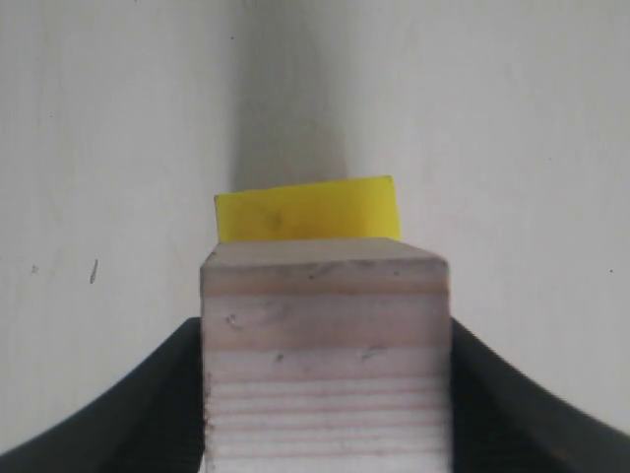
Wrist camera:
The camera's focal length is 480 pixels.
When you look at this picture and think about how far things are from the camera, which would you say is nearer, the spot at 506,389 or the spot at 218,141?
the spot at 506,389
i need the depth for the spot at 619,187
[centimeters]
33.2 centimeters
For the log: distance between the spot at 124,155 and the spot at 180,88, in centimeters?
5.4 centimeters
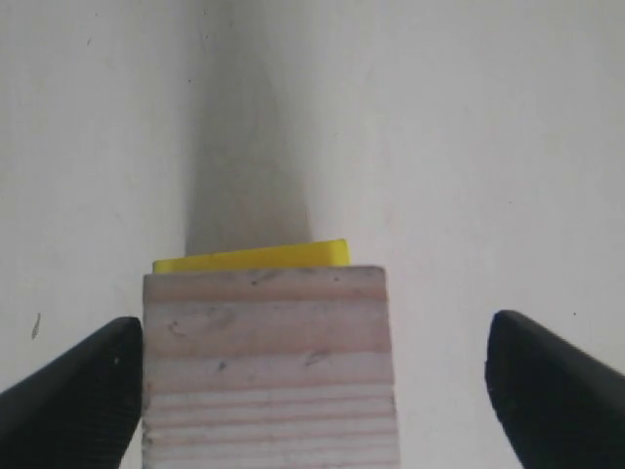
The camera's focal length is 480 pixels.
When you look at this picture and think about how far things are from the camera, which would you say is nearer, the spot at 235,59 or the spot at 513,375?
the spot at 513,375
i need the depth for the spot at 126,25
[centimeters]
29.8 centimeters
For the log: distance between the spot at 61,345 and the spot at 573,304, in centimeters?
31.5 centimeters
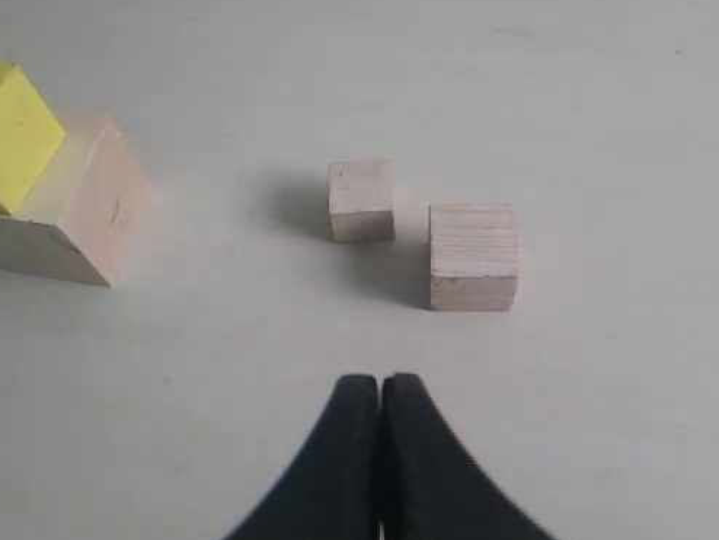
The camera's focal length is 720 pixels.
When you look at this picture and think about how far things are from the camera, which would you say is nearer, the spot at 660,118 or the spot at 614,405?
the spot at 614,405
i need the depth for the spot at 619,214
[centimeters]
46.8 centimeters
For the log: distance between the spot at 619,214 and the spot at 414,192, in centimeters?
13.5 centimeters
